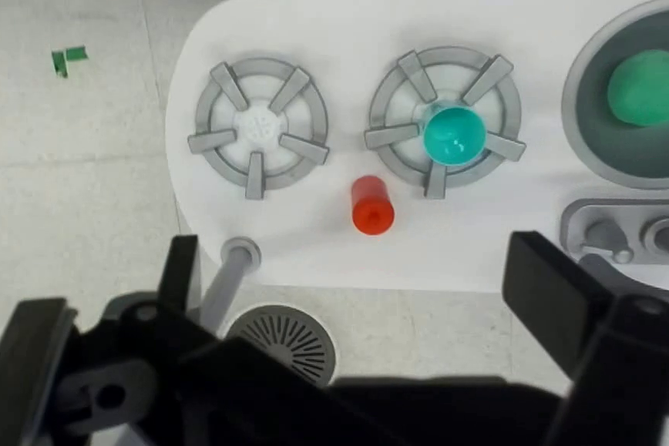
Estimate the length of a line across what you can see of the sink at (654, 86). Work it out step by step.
Real size ≈ 17.0 cm
Opposite edges: (654, 1), (654, 188)
Apparent size = 188 − 1 = 187 px
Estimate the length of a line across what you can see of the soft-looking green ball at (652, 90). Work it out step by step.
Real size ≈ 6.9 cm
Opposite edges: (652, 49), (652, 126)
Apparent size = 126 − 49 = 77 px
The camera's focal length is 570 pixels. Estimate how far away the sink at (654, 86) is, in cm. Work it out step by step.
Distance from the camera = focal length × real size / apparent size = 570 × 17.0 / 187 = 51.8 cm
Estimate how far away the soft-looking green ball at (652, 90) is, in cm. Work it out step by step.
Distance from the camera = focal length × real size / apparent size = 570 × 6.9 / 77 = 51.1 cm
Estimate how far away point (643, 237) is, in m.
0.54
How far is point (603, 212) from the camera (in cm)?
54.2
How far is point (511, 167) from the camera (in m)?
0.55
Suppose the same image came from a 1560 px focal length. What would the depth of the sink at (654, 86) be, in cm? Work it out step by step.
Distance from the camera = focal length × real size / apparent size = 1560 × 17.0 / 187 = 141.8 cm
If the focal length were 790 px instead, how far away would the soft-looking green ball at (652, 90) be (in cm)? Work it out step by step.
Distance from the camera = focal length × real size / apparent size = 790 × 6.9 / 77 = 70.8 cm
